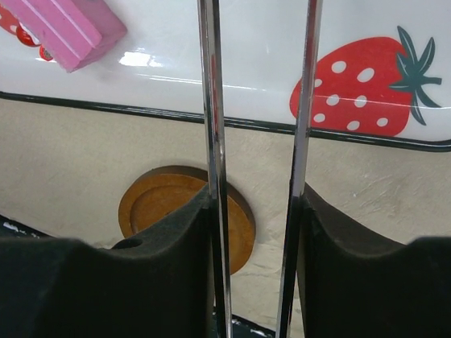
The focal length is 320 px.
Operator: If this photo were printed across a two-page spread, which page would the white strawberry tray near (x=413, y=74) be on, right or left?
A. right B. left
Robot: A
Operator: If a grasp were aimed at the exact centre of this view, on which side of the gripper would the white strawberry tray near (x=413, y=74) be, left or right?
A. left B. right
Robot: B
